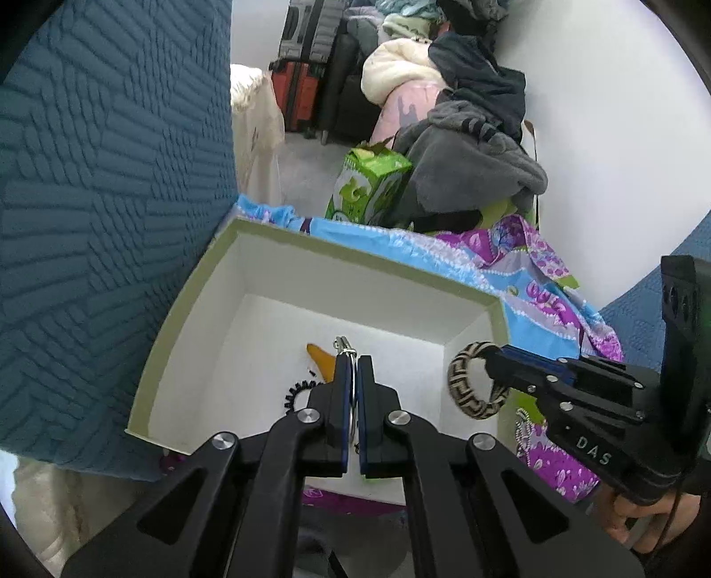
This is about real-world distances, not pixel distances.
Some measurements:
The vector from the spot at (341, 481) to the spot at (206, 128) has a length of 339 mm.
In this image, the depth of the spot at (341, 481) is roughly 194 mm.
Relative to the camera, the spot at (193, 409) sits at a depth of 188 mm.
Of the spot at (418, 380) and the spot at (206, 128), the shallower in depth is the spot at (206, 128).
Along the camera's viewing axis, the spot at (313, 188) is 1093 mm out.
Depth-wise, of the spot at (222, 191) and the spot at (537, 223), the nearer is the spot at (222, 191).
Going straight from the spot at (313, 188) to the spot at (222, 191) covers 881 mm.
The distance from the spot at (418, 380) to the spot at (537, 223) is 759 mm.
